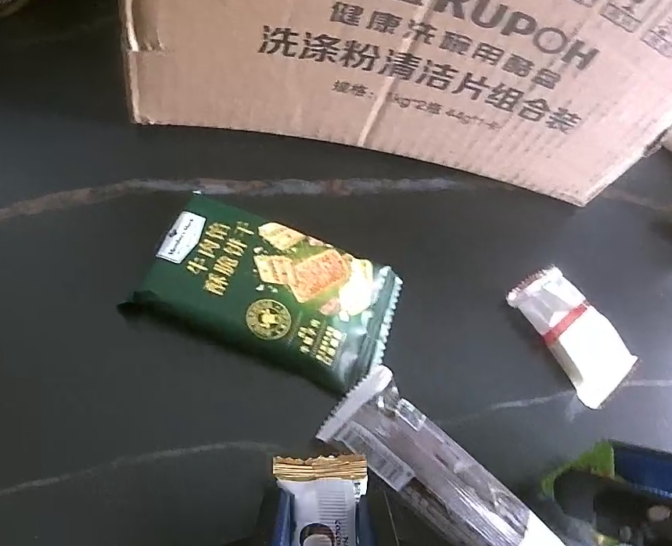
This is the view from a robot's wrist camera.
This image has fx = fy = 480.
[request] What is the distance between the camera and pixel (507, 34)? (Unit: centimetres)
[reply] 15.4 centimetres
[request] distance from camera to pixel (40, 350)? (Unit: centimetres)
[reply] 14.0 centimetres
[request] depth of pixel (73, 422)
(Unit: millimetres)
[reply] 131 millimetres
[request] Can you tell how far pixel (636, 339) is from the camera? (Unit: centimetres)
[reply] 21.0 centimetres
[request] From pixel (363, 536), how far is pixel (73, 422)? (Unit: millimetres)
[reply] 98 millimetres
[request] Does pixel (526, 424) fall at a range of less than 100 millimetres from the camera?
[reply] No
